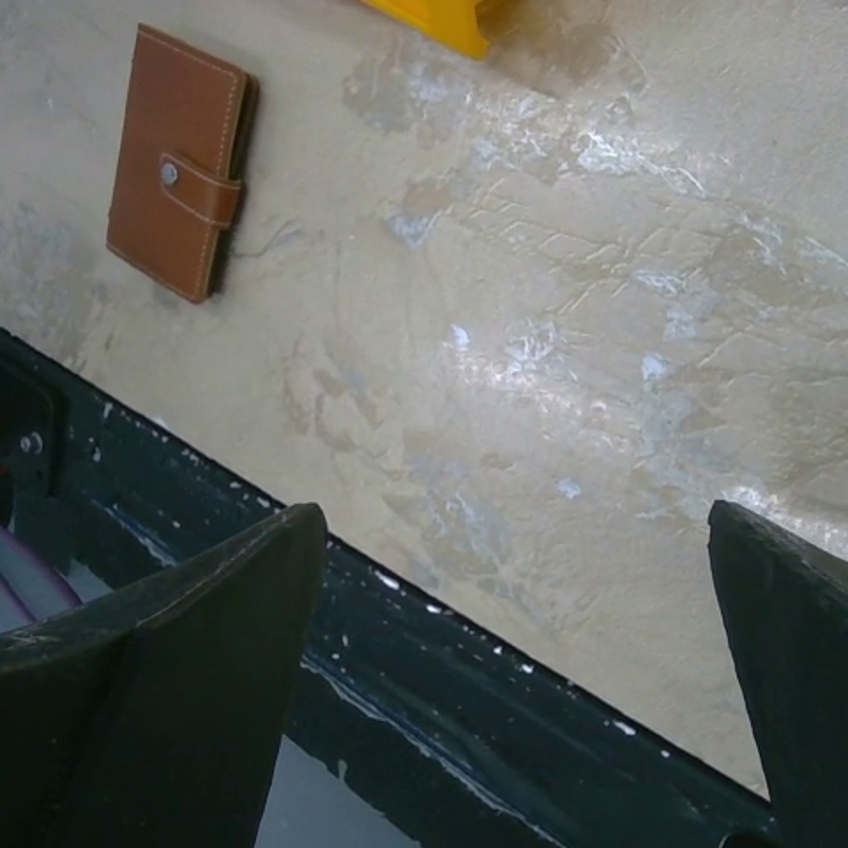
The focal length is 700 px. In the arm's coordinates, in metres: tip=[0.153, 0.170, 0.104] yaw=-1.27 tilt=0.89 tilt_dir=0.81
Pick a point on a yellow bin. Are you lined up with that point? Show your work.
Yellow bin: at (460, 36)
Spot straight below the gripper: (664, 457)
Gap right in the picture ~ -0.050 m
Gap up in the picture ~ 0.128 m
Picture right, in the arm's axes = (cos(yaw), sin(yaw)) = (cos(-1.27), sin(-1.27)) = (0.296, -0.955)
Picture up, in the arm's axes = (-sin(yaw), cos(yaw)) = (0.955, 0.296)
Move = gap right * picture right + gap up * picture up = -0.050 * (0.296, -0.955) + 0.128 * (0.955, 0.296) = (0.107, 0.086) m
New position = tip + move = (0.153, 0.170) + (0.107, 0.086) = (0.260, 0.256) m
Distance to move = sqrt(0.107**2 + 0.086**2) = 0.137 m
Lined up (within 0.02 m)? 0.137 >= 0.02, so no
